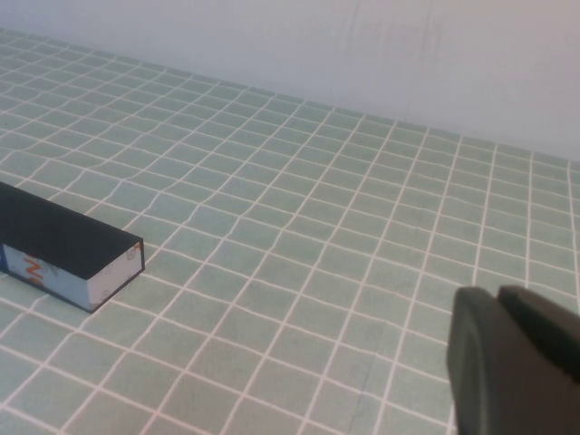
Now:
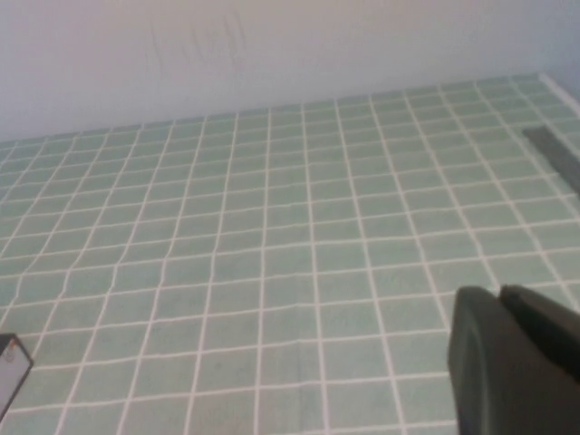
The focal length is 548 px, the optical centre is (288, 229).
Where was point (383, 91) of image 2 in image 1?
[548, 155]
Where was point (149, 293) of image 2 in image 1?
[259, 253]
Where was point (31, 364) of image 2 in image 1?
[142, 269]
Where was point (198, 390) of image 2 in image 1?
[270, 354]
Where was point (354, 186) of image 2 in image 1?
[483, 235]
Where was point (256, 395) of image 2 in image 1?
[320, 383]
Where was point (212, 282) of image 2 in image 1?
[316, 267]
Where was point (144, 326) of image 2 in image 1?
[244, 279]
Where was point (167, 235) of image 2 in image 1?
[291, 208]
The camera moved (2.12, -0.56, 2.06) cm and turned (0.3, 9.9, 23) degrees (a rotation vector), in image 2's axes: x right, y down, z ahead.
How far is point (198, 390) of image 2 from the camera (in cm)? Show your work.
Same point in image 1: (270, 354)
Lens distortion: small
With the camera's turn undone = (270, 354) rotated by (-0.3, -9.9, -23) degrees = (228, 375)
Shift in x = 228 - 198 = 30 px
Pixels from centre = 228 - 288 = -60 px
Depth = (focal length * move right - pixels from centre * move ahead) / shift = (548 * 2.12 - (-60) * 2.06) / 30 = (1161.76 - (-123.6)) / 30 = 1285.36 / 30 = 42.8 cm
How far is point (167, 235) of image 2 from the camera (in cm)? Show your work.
Same point in image 1: (291, 208)
Lens distortion: small
With the camera's turn undone = (291, 208) rotated by (-0.3, -9.9, -23) degrees = (190, 230)
Shift in x = 190 - 167 = 23 px
Pixels from centre = 190 - 288 = -98 px
Depth = (focal length * move right - pixels from centre * move ahead) / shift = (548 * 2.12 - (-98) * 2.06) / 23 = (1161.76 - (-201.88)) / 23 = 1363.64 / 23 = 59.3 cm
